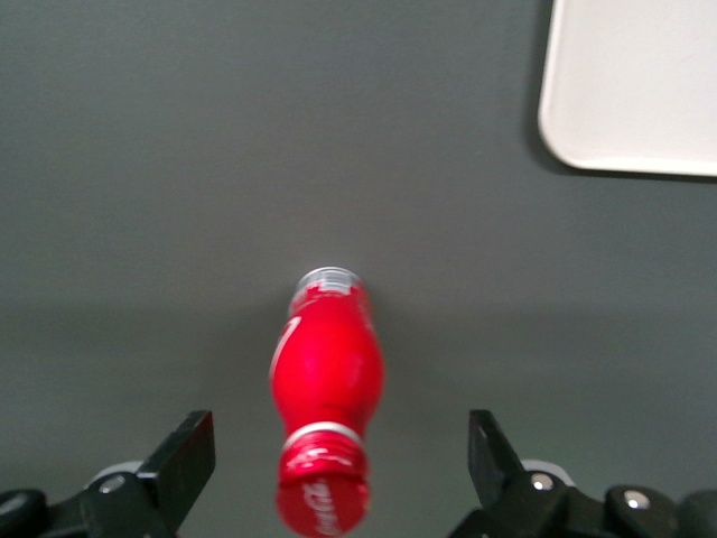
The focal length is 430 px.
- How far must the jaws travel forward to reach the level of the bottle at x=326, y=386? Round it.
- Approximately 2 centimeters.
